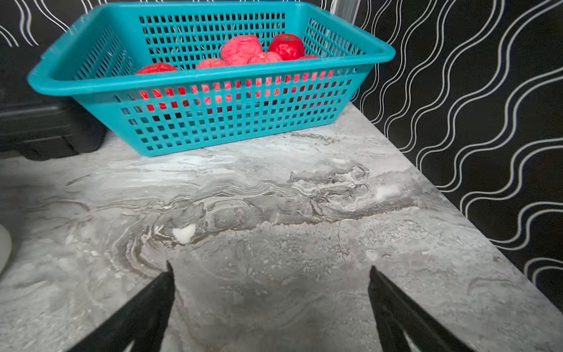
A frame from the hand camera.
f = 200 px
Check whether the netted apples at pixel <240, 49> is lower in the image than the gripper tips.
nope

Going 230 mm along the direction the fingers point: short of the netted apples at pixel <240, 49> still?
yep

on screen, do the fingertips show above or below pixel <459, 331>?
above

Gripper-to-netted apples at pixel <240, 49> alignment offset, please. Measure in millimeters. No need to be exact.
left by 56 mm and up by 112 mm

